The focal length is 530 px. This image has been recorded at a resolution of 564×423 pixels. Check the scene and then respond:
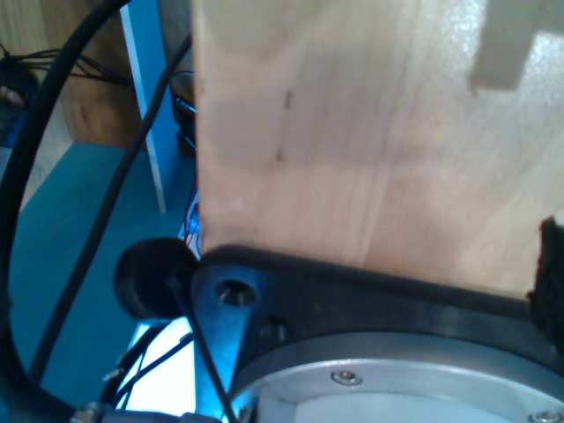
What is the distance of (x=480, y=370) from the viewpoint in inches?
5.26

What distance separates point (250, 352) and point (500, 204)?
0.083 meters

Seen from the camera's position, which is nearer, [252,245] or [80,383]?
[252,245]

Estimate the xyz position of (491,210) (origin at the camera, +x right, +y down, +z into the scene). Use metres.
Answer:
(0.045, -0.001, 0.116)

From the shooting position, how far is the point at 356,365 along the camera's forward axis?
0.141 meters

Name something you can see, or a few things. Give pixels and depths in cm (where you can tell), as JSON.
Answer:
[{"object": "black cable", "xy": [16, 176]}, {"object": "pale wooden board", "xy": [370, 132], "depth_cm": 10.8}]

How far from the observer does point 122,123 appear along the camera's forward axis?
55.21 inches

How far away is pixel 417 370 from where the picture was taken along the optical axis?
0.452 feet

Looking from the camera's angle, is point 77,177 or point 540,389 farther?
point 77,177

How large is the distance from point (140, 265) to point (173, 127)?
3.766 ft

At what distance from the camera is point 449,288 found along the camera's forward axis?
13.4 centimetres

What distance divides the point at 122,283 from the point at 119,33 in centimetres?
120.1

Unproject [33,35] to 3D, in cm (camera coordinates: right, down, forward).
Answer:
(-56.5, -41.1, 124.2)

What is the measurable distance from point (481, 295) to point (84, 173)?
1.391 meters

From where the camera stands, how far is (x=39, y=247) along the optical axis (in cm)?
123.7

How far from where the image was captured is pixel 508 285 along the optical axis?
131mm

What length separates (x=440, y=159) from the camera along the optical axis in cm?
10.9
